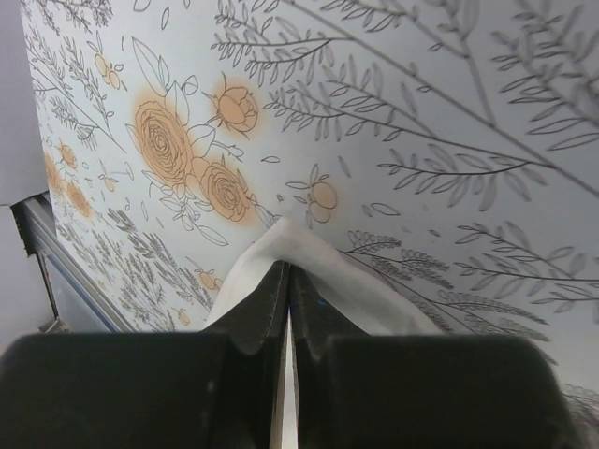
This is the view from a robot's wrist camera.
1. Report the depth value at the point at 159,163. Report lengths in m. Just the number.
0.180
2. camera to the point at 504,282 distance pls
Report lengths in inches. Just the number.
4.0
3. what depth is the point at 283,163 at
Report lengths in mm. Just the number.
131
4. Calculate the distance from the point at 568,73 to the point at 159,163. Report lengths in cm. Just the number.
16.1
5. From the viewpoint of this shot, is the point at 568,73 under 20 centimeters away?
yes
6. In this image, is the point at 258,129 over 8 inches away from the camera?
no
